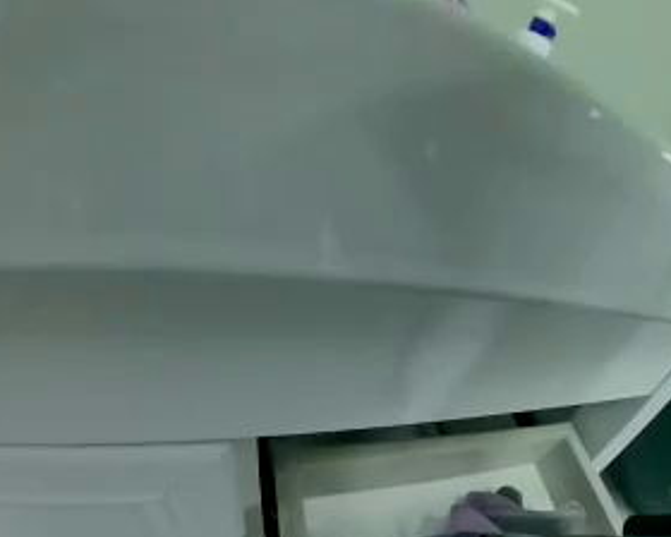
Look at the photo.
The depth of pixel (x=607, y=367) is 160mm.
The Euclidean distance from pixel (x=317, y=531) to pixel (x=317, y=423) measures 141mm.
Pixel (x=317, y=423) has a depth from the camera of 141mm.
